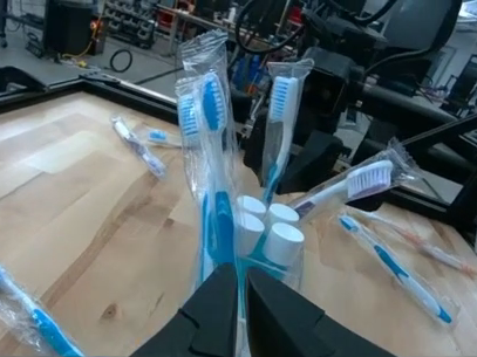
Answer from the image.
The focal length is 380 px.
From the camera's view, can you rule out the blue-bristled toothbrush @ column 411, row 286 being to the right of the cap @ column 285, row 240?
no
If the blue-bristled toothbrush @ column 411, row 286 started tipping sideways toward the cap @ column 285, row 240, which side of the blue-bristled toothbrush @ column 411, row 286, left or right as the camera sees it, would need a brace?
left
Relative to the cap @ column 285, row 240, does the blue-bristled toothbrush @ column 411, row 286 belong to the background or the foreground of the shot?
the background
